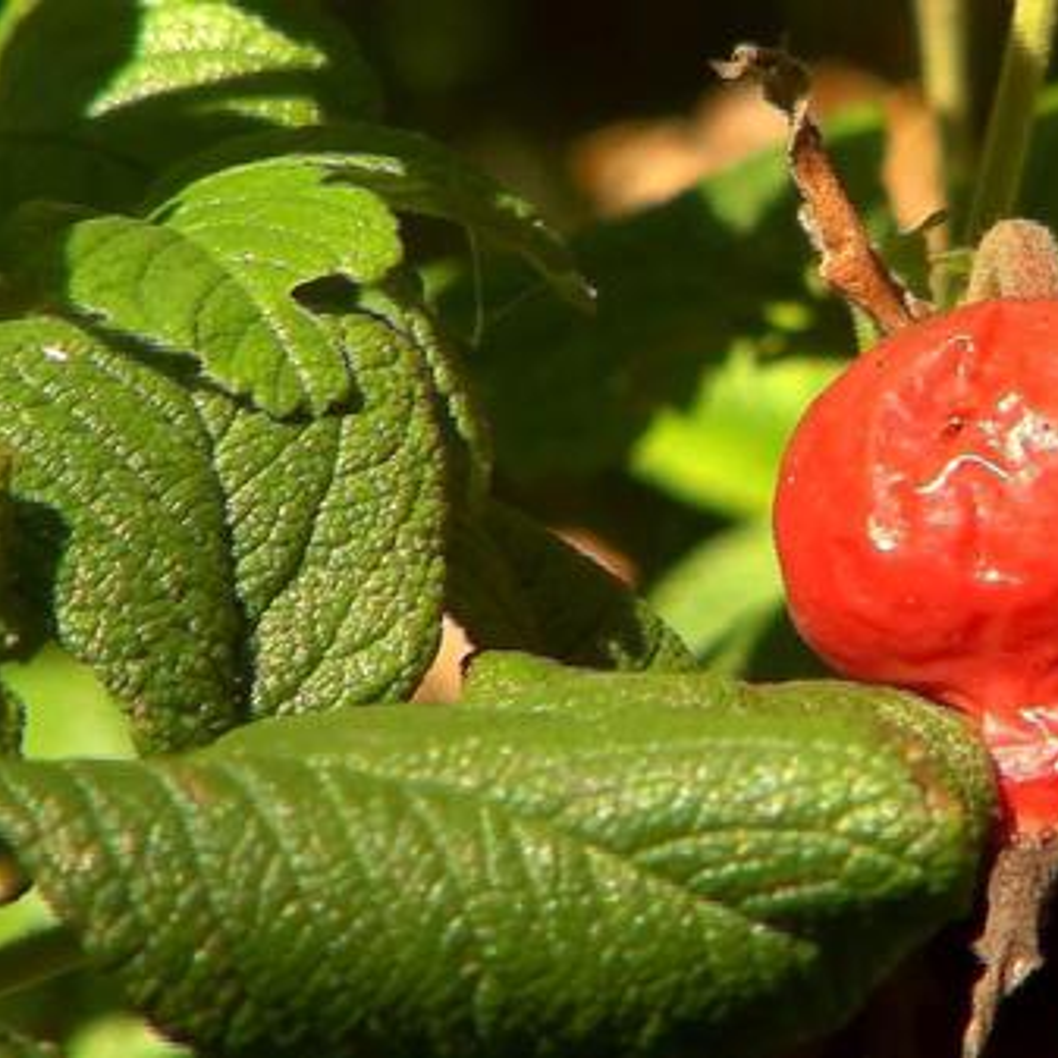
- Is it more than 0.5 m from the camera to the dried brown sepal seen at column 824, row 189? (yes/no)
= No.
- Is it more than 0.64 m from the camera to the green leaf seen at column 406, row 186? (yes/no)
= No.
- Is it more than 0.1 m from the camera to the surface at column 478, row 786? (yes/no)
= Yes.
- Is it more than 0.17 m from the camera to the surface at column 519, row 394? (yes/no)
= Yes.
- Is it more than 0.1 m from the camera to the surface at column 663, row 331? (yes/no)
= Yes.
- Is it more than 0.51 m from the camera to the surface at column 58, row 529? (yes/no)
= No.
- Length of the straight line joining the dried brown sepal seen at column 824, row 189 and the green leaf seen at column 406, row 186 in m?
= 0.020
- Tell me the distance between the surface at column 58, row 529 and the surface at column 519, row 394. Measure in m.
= 0.083
